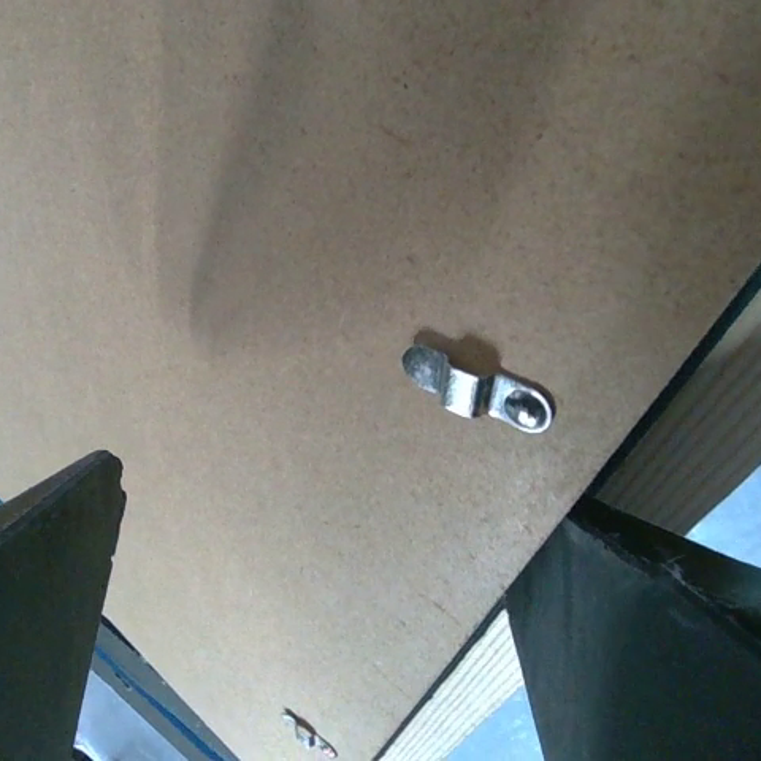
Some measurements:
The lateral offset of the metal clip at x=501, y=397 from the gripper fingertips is 1.2 inches to the right.
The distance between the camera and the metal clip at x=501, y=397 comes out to 4.1 inches.
